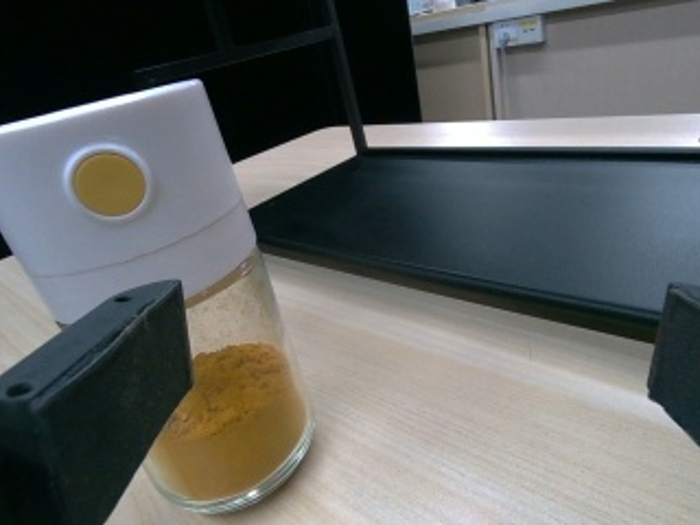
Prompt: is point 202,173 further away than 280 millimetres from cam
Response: No

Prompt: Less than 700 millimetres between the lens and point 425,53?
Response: No

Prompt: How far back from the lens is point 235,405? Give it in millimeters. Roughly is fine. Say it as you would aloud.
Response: One hundred fifty-two millimetres

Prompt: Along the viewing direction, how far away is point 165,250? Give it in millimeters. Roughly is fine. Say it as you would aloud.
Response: One hundred twenty-seven millimetres

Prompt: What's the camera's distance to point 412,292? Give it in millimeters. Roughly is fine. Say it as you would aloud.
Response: Two hundred sixty-three millimetres

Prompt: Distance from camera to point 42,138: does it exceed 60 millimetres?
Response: Yes

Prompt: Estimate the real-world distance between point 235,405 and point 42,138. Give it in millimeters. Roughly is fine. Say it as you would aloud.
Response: Ninety millimetres

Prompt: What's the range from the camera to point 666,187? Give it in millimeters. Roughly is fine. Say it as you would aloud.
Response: Three hundred four millimetres

